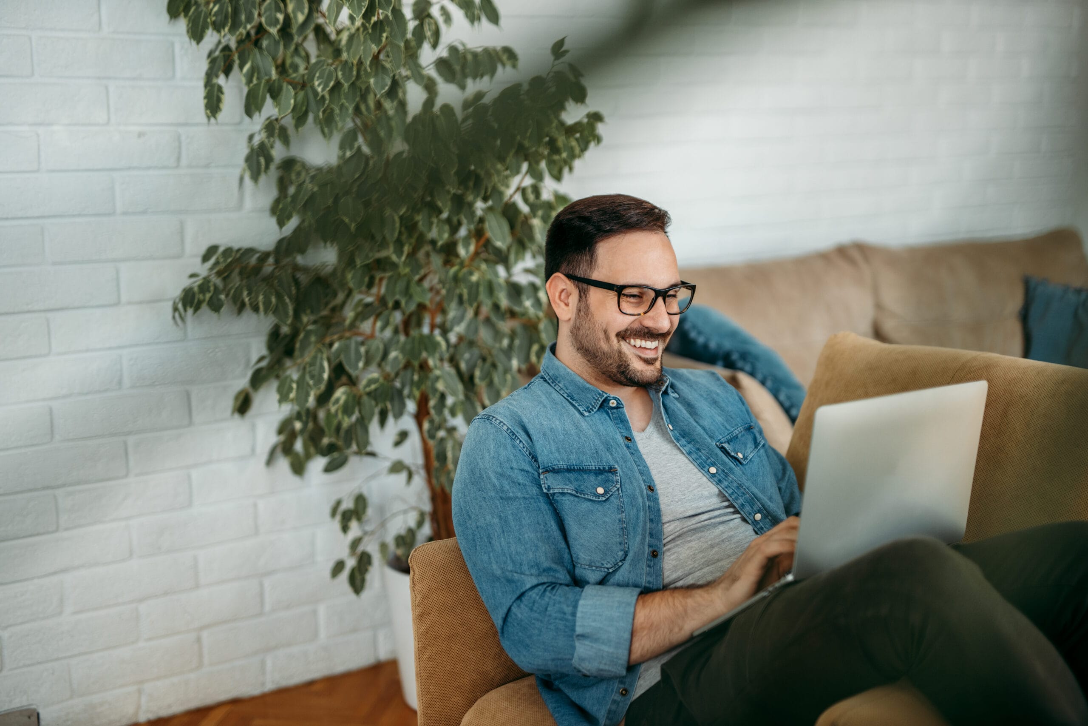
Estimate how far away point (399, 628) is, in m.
1.754
